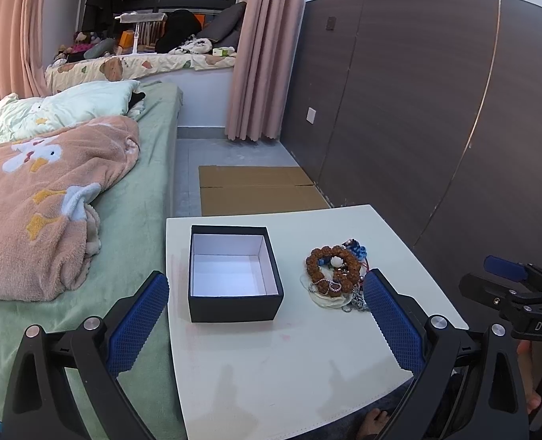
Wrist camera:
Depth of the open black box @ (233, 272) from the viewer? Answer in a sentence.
Seen from the camera, the open black box @ (233, 272) lies at a depth of 34.8 centimetres.

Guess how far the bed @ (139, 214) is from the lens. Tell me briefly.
The bed @ (139, 214) lies at roughly 40.7 centimetres from the camera.

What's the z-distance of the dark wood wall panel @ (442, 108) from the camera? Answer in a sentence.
The range from the camera to the dark wood wall panel @ (442, 108) is 61.5 centimetres.

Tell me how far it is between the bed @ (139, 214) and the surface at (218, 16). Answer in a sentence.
The distance separating the bed @ (139, 214) and the surface at (218, 16) is roughly 205.2 centimetres.

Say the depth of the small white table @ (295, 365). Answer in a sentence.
The small white table @ (295, 365) is at a depth of 25.5 centimetres.

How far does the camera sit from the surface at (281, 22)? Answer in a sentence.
From the look of it, the surface at (281, 22) is 128.5 centimetres from the camera.

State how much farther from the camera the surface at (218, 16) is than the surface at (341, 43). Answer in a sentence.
Seen from the camera, the surface at (218, 16) lies further off than the surface at (341, 43) by about 46.0 centimetres.

